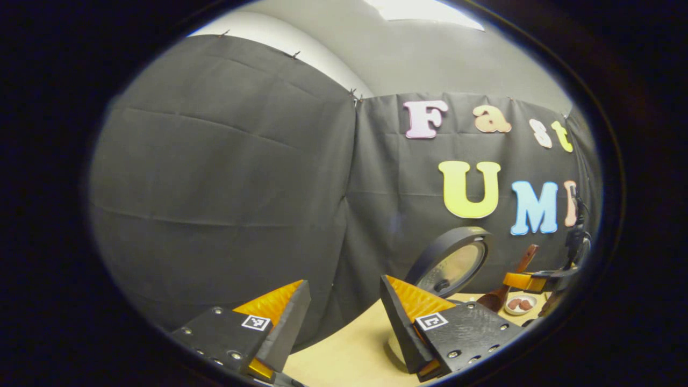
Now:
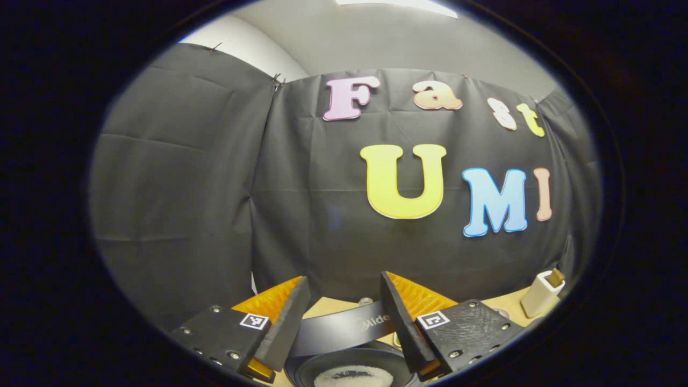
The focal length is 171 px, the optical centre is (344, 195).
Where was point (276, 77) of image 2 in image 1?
[352, 92]
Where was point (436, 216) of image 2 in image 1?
[492, 218]
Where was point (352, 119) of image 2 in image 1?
[429, 138]
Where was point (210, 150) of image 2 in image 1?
[315, 154]
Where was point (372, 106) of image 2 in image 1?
[444, 128]
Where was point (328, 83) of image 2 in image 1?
[405, 104]
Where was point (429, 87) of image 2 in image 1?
[485, 111]
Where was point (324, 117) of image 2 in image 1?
[407, 135]
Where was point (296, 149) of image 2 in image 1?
[386, 160]
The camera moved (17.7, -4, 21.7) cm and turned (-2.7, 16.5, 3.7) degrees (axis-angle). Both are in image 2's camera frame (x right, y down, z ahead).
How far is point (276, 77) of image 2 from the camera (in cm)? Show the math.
Same point in image 1: (352, 92)
Lens distortion: too large to triangulate
Depth ≈ 88.6 cm
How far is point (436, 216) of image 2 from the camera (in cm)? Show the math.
Same point in image 1: (492, 218)
Lens distortion: too large to triangulate
Depth ≈ 58.5 cm
